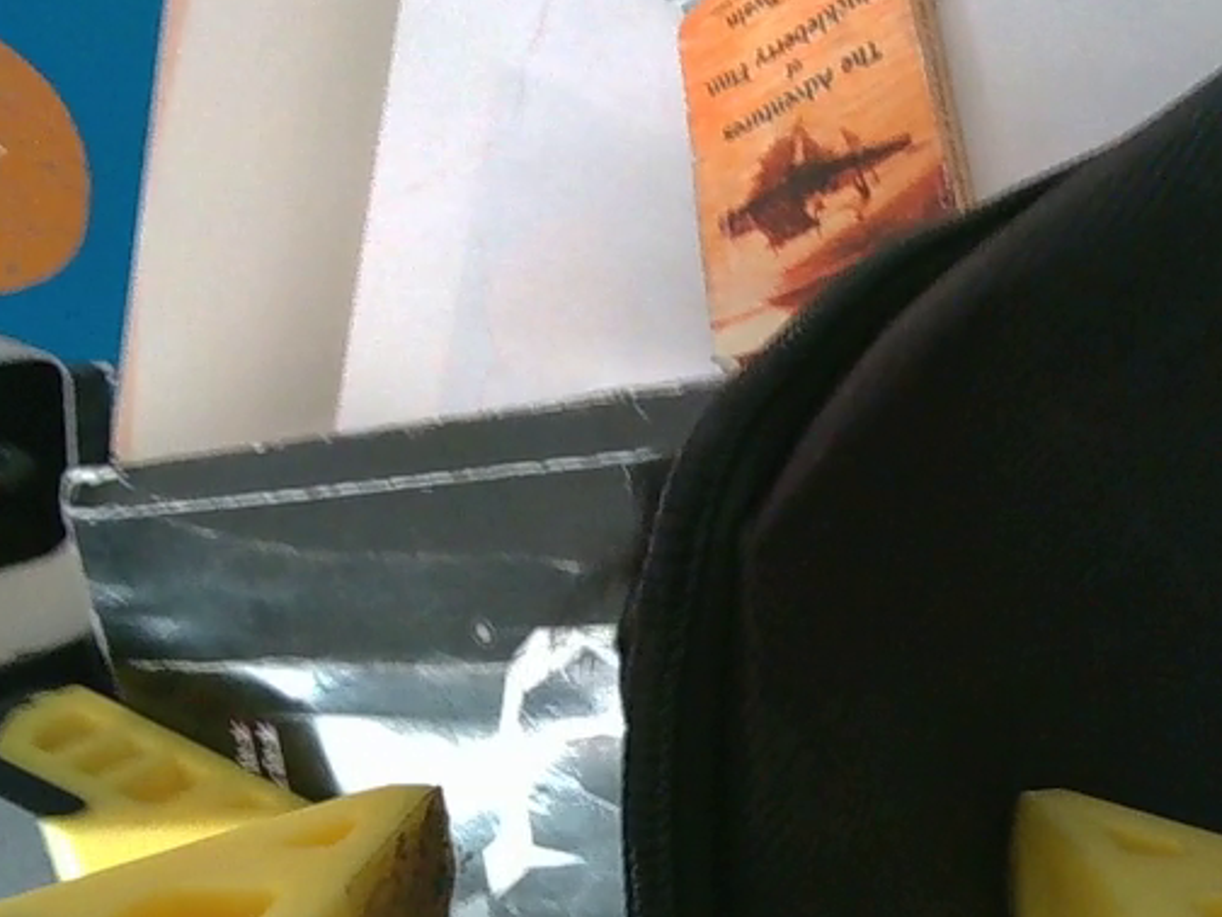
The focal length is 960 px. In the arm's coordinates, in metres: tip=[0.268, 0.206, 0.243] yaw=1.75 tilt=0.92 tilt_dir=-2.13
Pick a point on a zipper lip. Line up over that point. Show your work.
Zipper lip: at (750, 428)
Where the gripper would land: (728, 830)
Gap right in the image ≈ 0.013 m
Gap up in the image ≈ 0.038 m
Image right, in the arm's axes = (cos(yaw), sin(yaw)) = (cos(1.75), sin(1.75)) = (-0.178, 0.984)
Image up, in the arm's axes = (-sin(yaw), cos(yaw)) = (-0.984, -0.178)
Move = gap right × image right + gap up × image up = 0.013 × (-0.178, 0.984) + 0.038 × (-0.984, -0.178) = (-0.040, 0.006) m
Goal = tip + move = (0.268, 0.206) + (-0.040, 0.006) = (0.228, 0.212) m
Distance to move = √((-0.040)² + 0.006²) = 0.040 m
Lined up already (within 0.02 m)? 0.040 ≥ 0.02, so no
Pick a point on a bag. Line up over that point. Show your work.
Bag: at (1099, 500)
Where the gripper would land: (728, 830)
Gap right in the image ≈ 0.031 m
Gap up in the image ≈ 0.033 m
Image right, in the arm's axes = (cos(yaw), sin(yaw)) = (cos(1.75), sin(1.75)) = (-0.178, 0.984)
Image up, in the arm's axes = (-sin(yaw), cos(yaw)) = (-0.984, -0.178)
Move = gap right × image right + gap up × image up = 0.031 × (-0.178, 0.984) + 0.033 × (-0.984, -0.178) = (-0.038, 0.025) m
Goal = tip + move = (0.268, 0.206) + (-0.038, 0.025) = (0.230, 0.231) m
Distance to move = √((-0.038)² + 0.025²) = 0.045 m
Lined up already (within 0.02 m)? 0.045 ≥ 0.02, so no
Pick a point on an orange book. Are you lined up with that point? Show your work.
Orange book: at (813, 71)
Where the gripper would land: (728, 830)
Gap right in the image ≈ -0.151 m, after correcting for the viewing angle (in raw pixels, the point is right of the landing spot)
Gap up in the image ≈ 0.221 m
Image right, in the arm's axes = (cos(yaw), sin(yaw)) = (cos(1.75), sin(1.75)) = (-0.178, 0.984)
Image up, in the arm's axes = (-sin(yaw), cos(yaw)) = (-0.984, -0.178)
Move = gap right × image right + gap up × image up = -0.151 × (-0.178, 0.984) + 0.221 × (-0.984, -0.178) = (-0.191, -0.188) m
Goal = tip + move = (0.268, 0.206) + (-0.191, -0.188) = (0.077, 0.018) m
Distance to move = √((-0.191)² + (-0.188)²) = 0.268 m
Lined up (within 0.02 m)? 0.268 ≥ 0.02, so no
